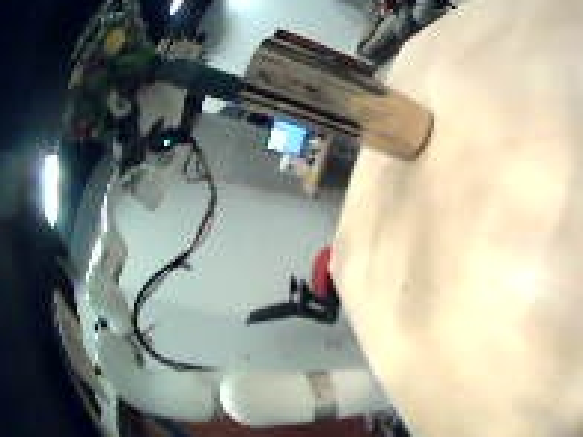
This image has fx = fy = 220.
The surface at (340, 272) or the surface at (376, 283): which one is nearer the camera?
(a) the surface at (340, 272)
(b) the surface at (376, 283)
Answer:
b
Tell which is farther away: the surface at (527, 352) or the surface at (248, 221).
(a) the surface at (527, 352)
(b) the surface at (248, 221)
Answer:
b
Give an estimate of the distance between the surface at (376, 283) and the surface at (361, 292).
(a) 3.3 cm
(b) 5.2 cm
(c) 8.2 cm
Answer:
c
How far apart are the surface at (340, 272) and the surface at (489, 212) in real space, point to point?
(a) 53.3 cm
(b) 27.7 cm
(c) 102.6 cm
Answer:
a
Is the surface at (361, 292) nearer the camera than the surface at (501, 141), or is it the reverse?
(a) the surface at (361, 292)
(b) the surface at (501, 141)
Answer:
b
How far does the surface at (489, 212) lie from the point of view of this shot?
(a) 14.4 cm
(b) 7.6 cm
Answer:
a
